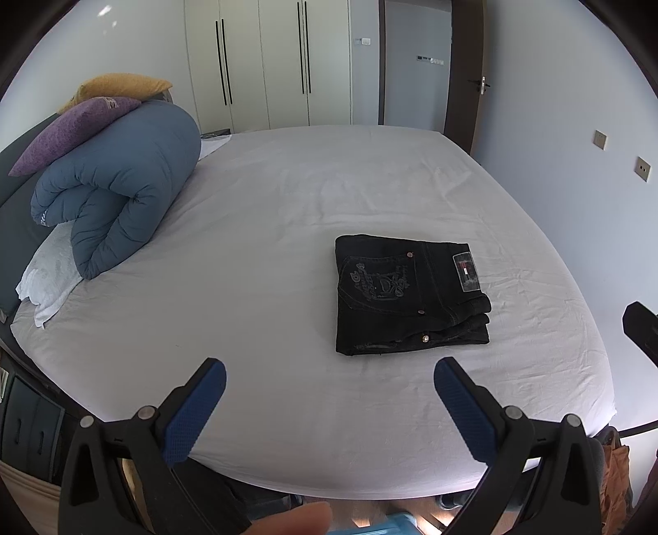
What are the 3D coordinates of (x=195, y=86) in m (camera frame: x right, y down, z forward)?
(-1.509, -2.251, 1.970)

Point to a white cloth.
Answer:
(49, 276)

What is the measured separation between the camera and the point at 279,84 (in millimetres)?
2130

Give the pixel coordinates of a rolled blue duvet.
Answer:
(119, 185)

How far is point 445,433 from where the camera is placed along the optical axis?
0.888 ft

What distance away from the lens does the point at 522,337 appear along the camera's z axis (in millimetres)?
349

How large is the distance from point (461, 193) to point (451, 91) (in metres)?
2.819

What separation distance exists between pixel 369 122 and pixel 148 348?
3.249 meters

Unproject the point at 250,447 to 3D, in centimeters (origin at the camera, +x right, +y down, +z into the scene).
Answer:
(-10.1, 21.6, 27.4)

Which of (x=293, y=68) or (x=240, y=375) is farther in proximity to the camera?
(x=293, y=68)

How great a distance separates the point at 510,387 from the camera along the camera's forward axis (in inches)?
11.54

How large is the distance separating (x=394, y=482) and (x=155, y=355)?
43.2cm

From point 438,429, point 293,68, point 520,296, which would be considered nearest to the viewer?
point 438,429

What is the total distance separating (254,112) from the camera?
2.363 meters

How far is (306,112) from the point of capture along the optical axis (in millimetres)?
2425

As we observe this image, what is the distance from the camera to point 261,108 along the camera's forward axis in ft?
7.667

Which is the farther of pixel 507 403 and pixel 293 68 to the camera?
pixel 293 68

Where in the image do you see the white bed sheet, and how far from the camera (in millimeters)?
(288, 231), 592 millimeters

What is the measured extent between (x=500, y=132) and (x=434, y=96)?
53.00 inches

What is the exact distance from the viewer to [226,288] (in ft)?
1.568
